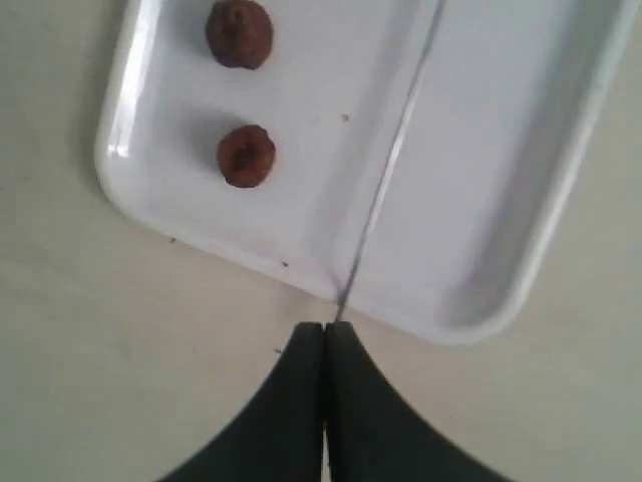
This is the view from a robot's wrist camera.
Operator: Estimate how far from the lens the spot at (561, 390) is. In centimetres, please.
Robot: 21.1 centimeters.
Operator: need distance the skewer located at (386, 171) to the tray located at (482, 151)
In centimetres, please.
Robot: 4.0 centimeters.
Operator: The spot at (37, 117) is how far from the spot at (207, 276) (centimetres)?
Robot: 11.6 centimeters.
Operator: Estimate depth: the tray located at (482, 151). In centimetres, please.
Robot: 20.7 centimeters.
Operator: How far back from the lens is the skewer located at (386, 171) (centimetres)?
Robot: 21.5 centimeters.
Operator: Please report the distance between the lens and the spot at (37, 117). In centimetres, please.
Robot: 24.7 centimeters.
